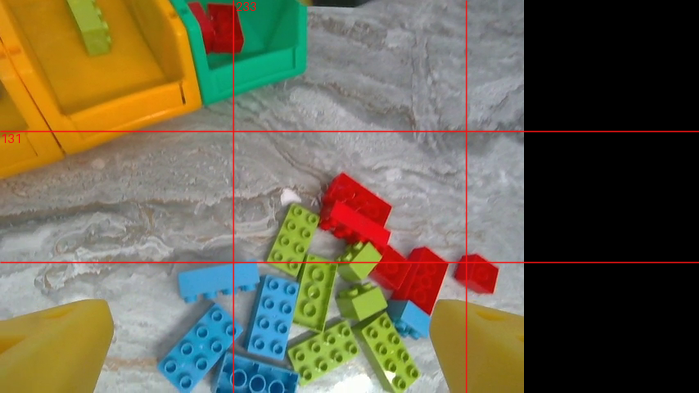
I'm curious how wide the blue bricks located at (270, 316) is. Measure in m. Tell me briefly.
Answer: 0.034 meters or so.
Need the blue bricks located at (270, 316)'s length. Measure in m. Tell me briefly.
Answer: Around 0.063 meters, longest side.
